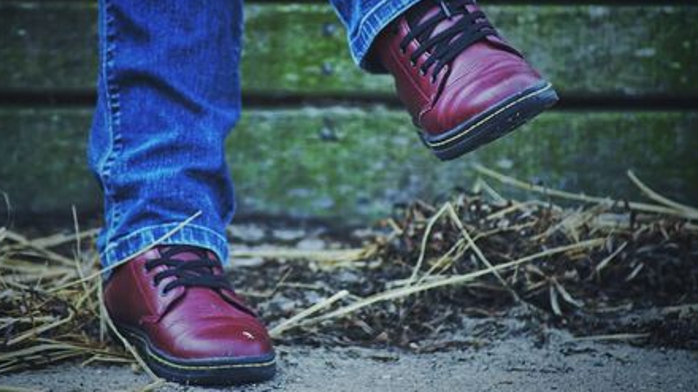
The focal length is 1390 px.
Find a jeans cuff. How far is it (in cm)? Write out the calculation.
Pixel: (164, 238)
Edge pixels: (100, 253), (224, 237)
Apparent size = sqrt((224 - 100)^2 + (253 - 237)^2) = 125 px
Real size: about 15.3 cm
Distance = focal length * real size / apparent size = 1390 * 15.3 / 125 = 170.1 cm
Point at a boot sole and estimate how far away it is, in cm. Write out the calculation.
Pixel: (200, 367)
Edge pixels: (118, 329), (270, 378)
Apparent size = sqrt((270 - 118)^2 + (378 - 329)^2) = 160 px
Real size: about 18.0 cm
Distance = focal length * real size / apparent size = 1390 * 18.0 / 160 = 156.4 cm
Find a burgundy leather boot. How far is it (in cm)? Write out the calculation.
Pixel: (459, 75)
Edge pixels: (398, 16), (514, 127)
Apparent size = sqrt((514 - 398)^2 + (127 - 16)^2) = 161 px
Real size: about 18.1 cm
Distance = focal length * real size / apparent size = 1390 * 18.1 / 161 = 156.3 cm
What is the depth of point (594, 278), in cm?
194.9
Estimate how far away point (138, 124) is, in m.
1.714
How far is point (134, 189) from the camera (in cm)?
170.5
